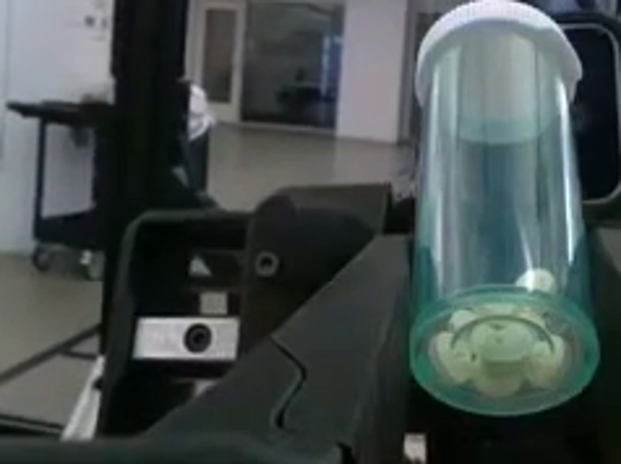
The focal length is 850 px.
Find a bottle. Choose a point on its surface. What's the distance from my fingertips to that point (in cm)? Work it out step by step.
Where the fingertips would meet: at (487, 271), depth ~ 10.9 cm
Bottle: at (502, 264), depth ~ 9.4 cm
Ahead = object depth - fingertip depth = 9.4 - 10.9 = -1.5 cm
Right of the fingertips ~ 0.0 cm
Down from the fingertips ~ -0.3 cm
Straight-line distance = sqrt(ahead**2 + right**2 + down**2) = sqrt((-1.5)**2 + 0.0**2 + (-0.3)**2) = 1.5 cm
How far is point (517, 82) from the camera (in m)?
0.116
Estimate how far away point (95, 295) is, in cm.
362.3
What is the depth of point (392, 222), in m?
0.169
